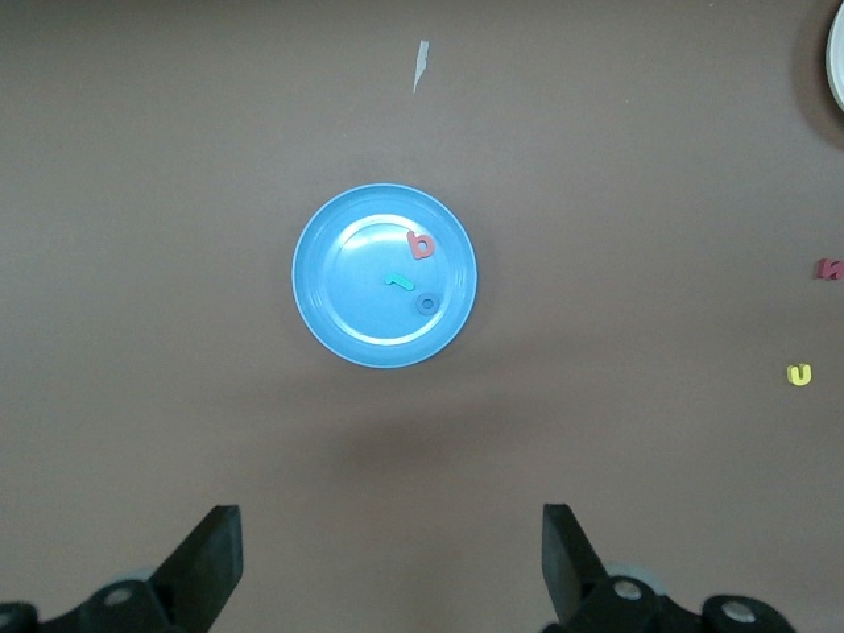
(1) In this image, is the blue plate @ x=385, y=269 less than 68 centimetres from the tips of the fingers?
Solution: Yes.
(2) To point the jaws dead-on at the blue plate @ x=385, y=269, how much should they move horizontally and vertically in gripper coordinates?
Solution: Left: 3.5 centimetres, up: 8.5 centimetres.
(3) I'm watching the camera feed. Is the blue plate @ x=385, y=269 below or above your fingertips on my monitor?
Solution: Above.
